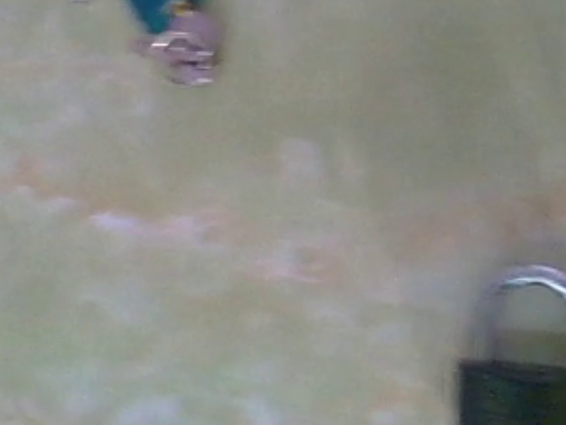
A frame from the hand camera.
Where along the depth axis is pixel x=443, y=86, counting from the camera, in cm? Round it.
19 cm
Estimate the distance from the camera to pixel x=14, y=387. Report lengths in cm. Round it.
23 cm
Say the depth of pixel x=71, y=121. Report lengths in cm. Round it.
22 cm
What's the depth of pixel x=140, y=39 in this frame, in cm? Round it.
22 cm
Pixel x=208, y=328 closer than 50 cm to the lens?
Yes
Say the depth of pixel x=343, y=73. Report lengths in cm. Round it.
19 cm
Give me the depth of pixel x=263, y=8. Report lengths in cm. Round it.
20 cm
